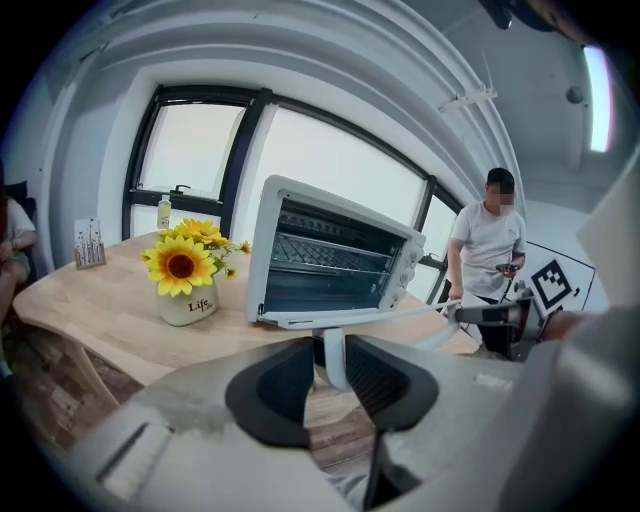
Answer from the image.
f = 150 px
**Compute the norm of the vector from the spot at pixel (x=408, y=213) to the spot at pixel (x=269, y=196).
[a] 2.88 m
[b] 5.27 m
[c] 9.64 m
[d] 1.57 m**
d

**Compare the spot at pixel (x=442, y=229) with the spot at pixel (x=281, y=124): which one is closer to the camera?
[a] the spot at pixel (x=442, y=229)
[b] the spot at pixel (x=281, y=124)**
b

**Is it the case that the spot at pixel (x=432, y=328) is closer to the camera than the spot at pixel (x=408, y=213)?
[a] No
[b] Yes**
b

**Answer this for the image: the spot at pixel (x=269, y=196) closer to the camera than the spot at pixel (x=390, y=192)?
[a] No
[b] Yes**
b

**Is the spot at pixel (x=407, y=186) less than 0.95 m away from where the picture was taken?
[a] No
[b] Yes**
a

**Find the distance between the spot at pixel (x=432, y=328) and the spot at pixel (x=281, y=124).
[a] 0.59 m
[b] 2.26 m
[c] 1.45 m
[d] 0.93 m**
c

